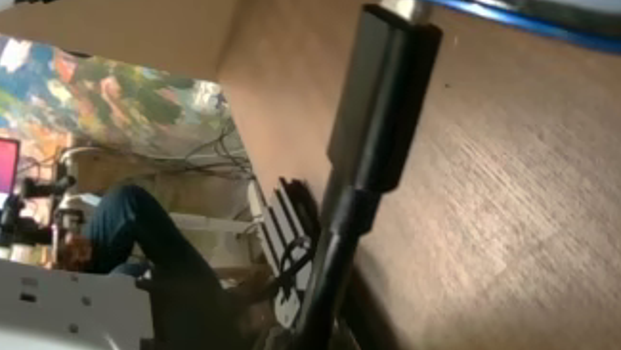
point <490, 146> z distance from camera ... 36.0 centimetres
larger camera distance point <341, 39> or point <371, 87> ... point <341, 39>
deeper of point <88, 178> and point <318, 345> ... point <88, 178>
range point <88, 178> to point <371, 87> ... 249.5 centimetres
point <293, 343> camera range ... 8.7 centimetres
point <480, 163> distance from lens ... 36.5 centimetres
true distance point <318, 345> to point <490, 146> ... 29.4 centimetres
